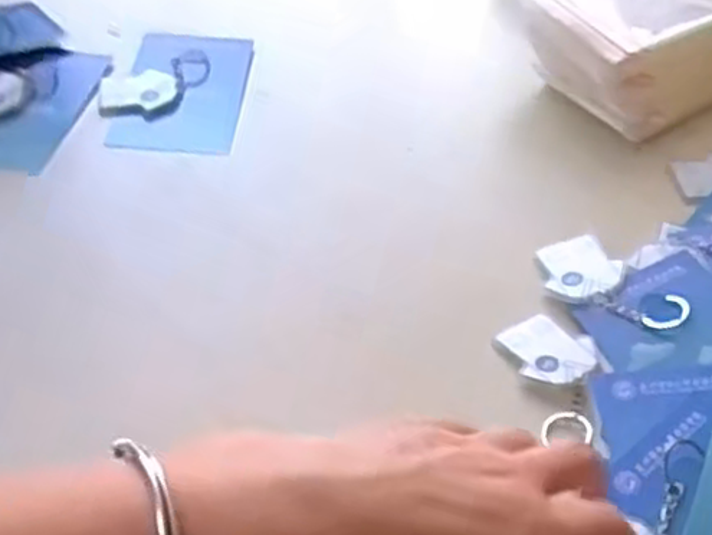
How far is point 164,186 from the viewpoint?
62.5 centimetres

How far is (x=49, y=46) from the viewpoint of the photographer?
2.376 ft

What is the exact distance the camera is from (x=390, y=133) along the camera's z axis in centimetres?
67.6

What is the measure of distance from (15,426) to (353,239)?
24.2 cm

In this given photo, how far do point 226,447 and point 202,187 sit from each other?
0.35 metres

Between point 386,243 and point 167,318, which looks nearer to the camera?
point 167,318

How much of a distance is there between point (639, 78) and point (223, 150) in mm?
284

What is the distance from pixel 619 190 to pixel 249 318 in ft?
0.87

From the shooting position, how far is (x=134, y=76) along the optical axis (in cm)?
69.4

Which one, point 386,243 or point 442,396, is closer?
point 442,396

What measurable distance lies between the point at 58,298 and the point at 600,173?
0.36 m

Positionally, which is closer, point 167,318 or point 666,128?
point 167,318

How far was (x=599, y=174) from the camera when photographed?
65.8cm

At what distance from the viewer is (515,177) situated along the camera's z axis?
2.154ft

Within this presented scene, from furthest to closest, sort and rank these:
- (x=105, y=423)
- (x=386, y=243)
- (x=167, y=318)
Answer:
(x=386, y=243) > (x=167, y=318) > (x=105, y=423)

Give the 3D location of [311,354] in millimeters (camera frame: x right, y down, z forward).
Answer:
(-27, 53, 582)

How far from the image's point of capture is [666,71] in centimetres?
65.5

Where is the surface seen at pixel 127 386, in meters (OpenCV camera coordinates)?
(-0.126, 0.066, 0.534)

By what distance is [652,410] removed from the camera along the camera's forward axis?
0.47 meters

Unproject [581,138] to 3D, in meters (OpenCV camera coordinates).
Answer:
(0.159, -0.090, 0.672)

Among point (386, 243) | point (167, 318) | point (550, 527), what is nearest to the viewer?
point (550, 527)

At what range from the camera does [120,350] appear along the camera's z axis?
54.5 centimetres

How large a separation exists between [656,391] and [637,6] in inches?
12.79
